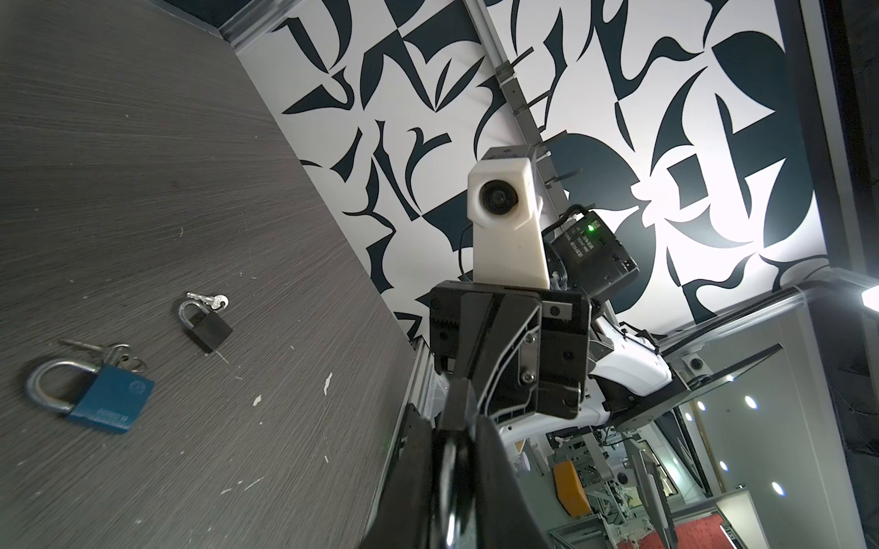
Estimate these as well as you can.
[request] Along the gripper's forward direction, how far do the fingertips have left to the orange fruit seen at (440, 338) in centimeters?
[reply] There isn't an orange fruit in this view.
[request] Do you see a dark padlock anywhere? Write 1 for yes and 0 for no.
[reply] 1
